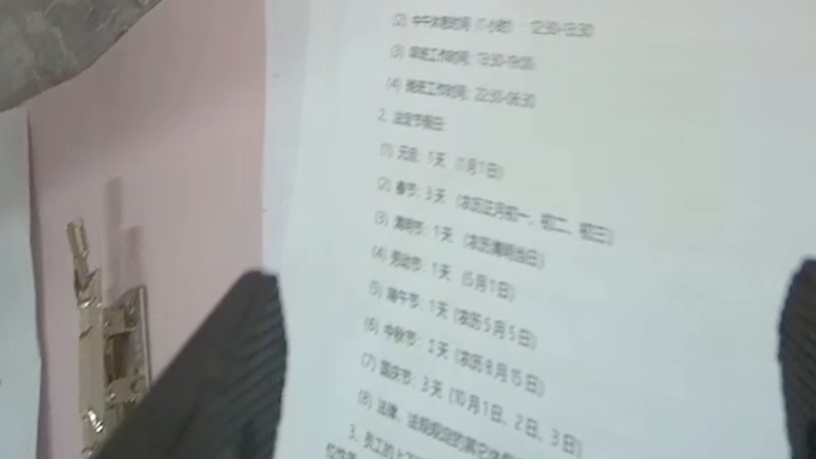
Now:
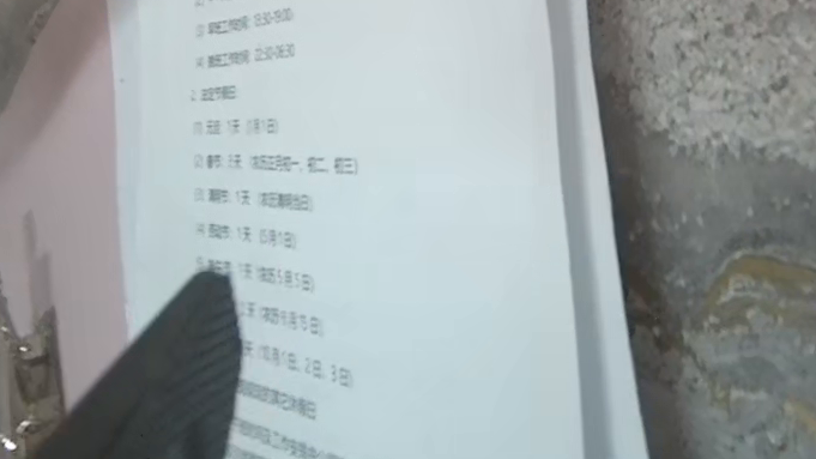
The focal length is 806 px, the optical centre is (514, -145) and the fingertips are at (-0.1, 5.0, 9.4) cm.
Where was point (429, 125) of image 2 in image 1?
[715, 217]
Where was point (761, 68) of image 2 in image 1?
out of view
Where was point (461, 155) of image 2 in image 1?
[756, 255]
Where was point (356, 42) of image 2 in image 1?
[622, 111]
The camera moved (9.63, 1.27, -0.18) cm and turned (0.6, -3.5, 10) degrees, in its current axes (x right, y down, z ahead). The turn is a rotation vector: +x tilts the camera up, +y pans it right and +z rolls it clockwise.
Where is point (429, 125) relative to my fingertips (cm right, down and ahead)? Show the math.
Same point in image 1: (715, 217)
Lens distortion: small
Without the rotation = (715, 217) rotated by (-0.6, 3.5, -10) degrees = (832, 189)
Disparity in x = 832 - 429 = 403 px
Pixels from centre = 832 - 514 = 318 px
Depth = (focal length * move right - pixels from centre * move ahead) / disparity = (806 * 9.63 - 318 * (-0.18)) / 403 = (7761.78 - (-57.24)) / 403 = 7819.02 / 403 = 19.4 cm
Right of the camera: about -2.0 cm
Down from the camera: about 6.1 cm
From the fingertips = (right, down, depth) - fingertips = (-2.0, 6.1, 19.4) - (-0.1, 5.0, 9.4) = (-1.9, 1.1, 10.0) cm
Would the fingertips close on that exact spot? no
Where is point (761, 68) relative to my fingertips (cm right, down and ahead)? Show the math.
Same point in image 1: out of view, so can't triangulate
Depth by eye: about 14.1 cm
Right of the camera: about 4.3 cm
Down from the camera: about 3.5 cm
From the fingertips = (right, down, depth) - fingertips = (4.3, 3.5, 14.1) - (-0.1, 5.0, 9.4) = (4.4, -1.5, 4.7) cm
Would the fingertips close on that exact spot? no
